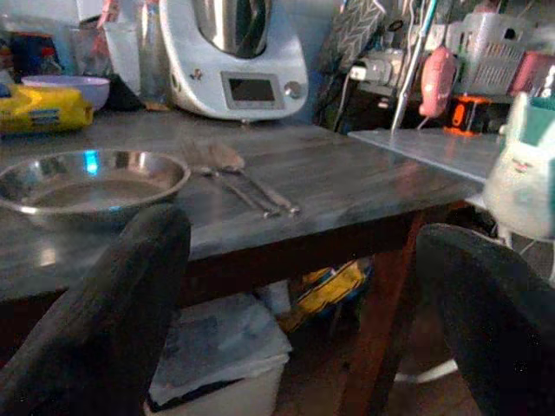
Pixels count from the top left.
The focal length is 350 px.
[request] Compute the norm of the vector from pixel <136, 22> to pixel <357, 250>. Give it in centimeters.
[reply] 70.8
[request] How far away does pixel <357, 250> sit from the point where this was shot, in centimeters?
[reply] 42.4
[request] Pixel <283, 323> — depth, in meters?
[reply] 0.995
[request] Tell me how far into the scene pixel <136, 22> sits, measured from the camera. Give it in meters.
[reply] 0.771
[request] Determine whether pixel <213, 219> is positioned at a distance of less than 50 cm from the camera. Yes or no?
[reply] Yes.
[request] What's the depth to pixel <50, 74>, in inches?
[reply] 26.9
